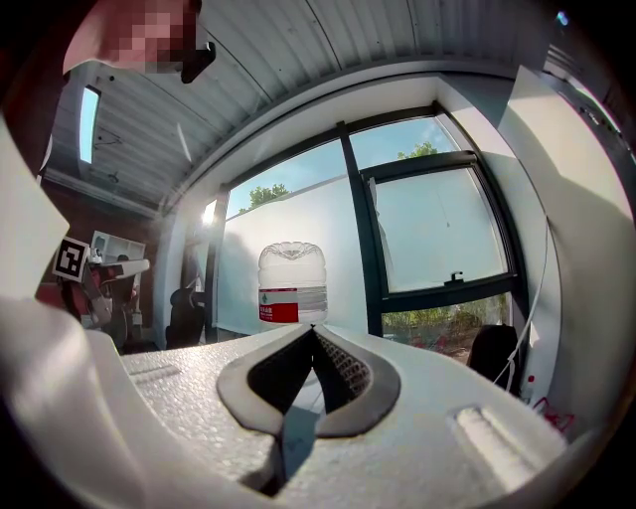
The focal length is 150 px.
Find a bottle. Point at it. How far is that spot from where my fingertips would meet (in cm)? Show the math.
Where the fingertips would meet: at (306, 322), depth ~ 10.7 cm
Bottle: at (292, 272), depth ~ 43.6 cm
Forward = object depth - fingertip depth = 43.6 - 10.7 = 32.9 cm
Right of the fingertips ~ -6.1 cm
Down from the fingertips ~ 0.9 cm
Distance = sqrt(forward**2 + right**2 + down**2) = sqrt(32.9**2 + (-6.1)**2 + 0.9**2) = 33.5 cm
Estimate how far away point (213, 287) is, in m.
1.495
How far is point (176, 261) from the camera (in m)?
1.858
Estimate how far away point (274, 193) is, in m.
1.394
